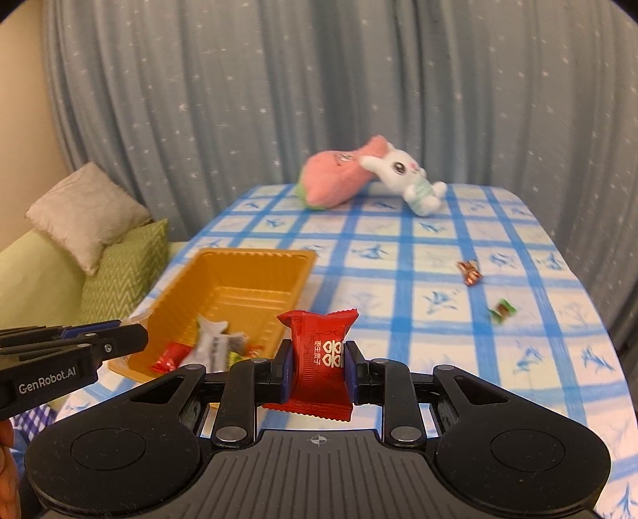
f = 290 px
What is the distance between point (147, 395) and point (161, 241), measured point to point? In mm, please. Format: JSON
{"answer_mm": 1089}

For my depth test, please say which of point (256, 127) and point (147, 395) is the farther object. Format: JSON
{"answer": "point (256, 127)"}

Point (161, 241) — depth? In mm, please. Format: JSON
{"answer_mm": 1004}

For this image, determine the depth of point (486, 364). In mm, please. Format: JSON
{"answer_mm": 313}

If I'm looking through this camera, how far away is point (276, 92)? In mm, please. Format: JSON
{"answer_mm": 774}

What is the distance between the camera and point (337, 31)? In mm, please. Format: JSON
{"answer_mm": 658}

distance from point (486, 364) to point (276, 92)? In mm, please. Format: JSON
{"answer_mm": 872}

